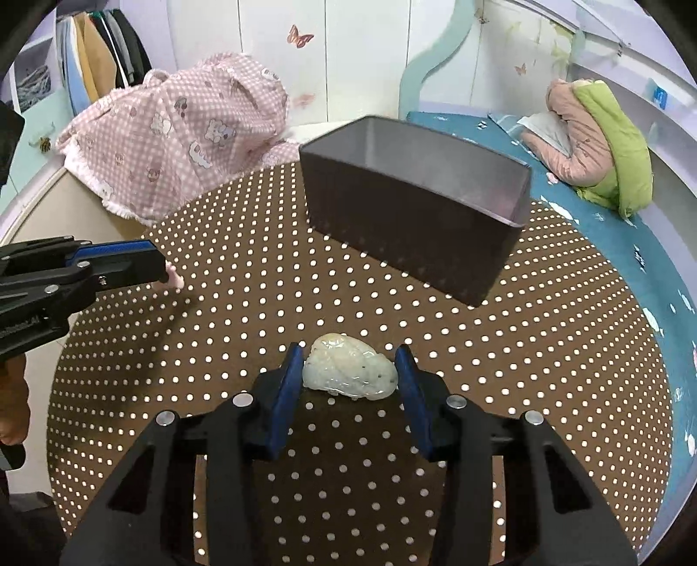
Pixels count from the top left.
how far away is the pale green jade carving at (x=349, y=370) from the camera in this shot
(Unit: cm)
11.4 cm.
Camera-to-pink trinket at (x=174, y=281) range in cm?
13.9 cm.
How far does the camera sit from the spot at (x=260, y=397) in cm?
8.1 cm.
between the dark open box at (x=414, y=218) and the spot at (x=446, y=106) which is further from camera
The spot at (x=446, y=106).
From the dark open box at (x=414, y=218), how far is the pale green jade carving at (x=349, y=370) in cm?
8.7 cm.
